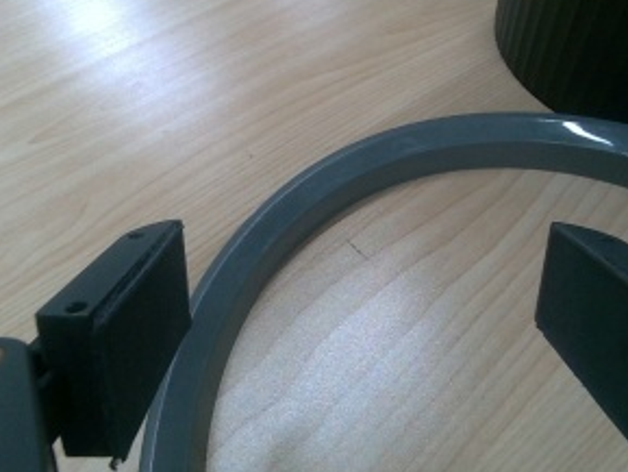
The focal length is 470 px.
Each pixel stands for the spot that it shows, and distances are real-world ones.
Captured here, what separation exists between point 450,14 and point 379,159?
145 millimetres

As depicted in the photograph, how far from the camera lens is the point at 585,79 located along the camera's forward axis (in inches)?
8.13

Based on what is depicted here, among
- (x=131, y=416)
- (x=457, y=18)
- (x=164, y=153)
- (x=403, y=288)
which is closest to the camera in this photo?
(x=131, y=416)

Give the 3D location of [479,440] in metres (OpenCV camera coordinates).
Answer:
(0.052, 0.064, 0.149)

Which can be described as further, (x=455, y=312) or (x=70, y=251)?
(x=70, y=251)

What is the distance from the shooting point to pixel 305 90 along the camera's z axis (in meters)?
0.25

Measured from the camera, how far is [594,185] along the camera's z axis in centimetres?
20.1

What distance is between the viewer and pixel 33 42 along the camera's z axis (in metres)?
0.30

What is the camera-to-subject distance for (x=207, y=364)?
0.521ft

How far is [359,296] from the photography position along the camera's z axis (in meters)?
0.18

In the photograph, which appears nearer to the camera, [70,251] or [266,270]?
[266,270]

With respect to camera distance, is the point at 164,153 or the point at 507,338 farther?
the point at 164,153

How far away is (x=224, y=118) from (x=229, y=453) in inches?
6.37

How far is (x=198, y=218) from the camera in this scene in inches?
8.22

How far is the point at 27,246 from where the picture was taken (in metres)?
0.21

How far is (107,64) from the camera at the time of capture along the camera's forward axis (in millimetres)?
281

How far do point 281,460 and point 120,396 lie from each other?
9.3cm

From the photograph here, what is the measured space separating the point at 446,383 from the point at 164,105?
7.85 inches

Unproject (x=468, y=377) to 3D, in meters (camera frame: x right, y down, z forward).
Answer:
(0.052, 0.048, 0.160)

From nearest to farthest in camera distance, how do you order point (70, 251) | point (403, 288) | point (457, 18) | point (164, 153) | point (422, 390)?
point (422, 390) → point (403, 288) → point (70, 251) → point (164, 153) → point (457, 18)

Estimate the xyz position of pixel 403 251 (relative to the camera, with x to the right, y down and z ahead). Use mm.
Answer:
(36, 6, 191)

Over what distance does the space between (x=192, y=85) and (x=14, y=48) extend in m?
0.13

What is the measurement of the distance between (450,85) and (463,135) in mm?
56
